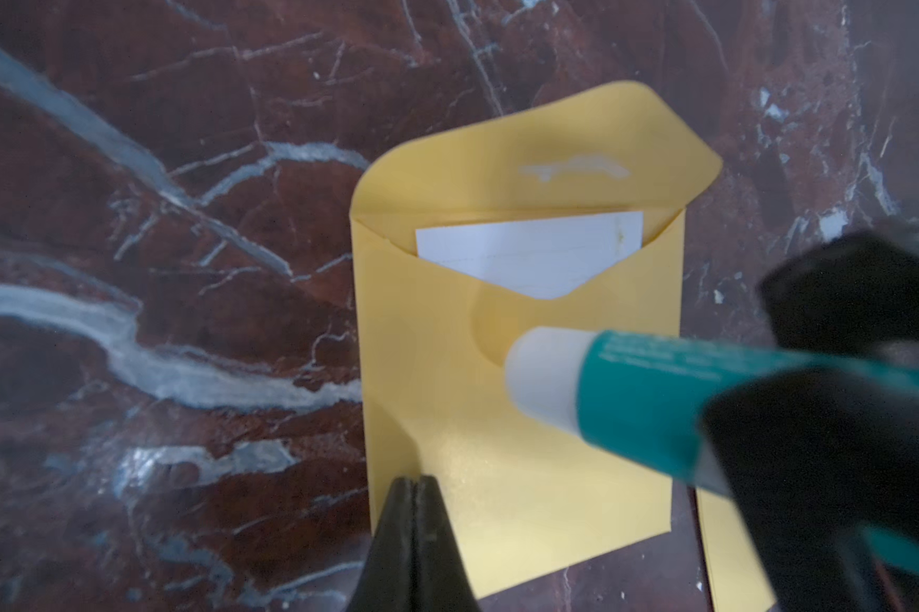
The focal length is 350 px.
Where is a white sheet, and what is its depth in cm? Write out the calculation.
Position in the image: (529, 252)
Edge pixels: (529, 220), (535, 299)
Span in the image = √((535 - 529)² + (299 - 220)²) = 79 px
Real span ≈ 2.2 cm
Distance from the camera = focal length × real span / span in the image = 350 × 2.2 / 79 = 9.7 cm
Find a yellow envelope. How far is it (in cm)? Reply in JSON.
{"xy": [512, 472], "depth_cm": 10.9}
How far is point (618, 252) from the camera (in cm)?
11.3
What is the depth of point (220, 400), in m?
0.082
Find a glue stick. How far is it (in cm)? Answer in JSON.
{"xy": [640, 396], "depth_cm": 5.9}
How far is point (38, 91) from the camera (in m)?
0.067
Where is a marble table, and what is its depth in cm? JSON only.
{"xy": [130, 198], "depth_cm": 7.3}
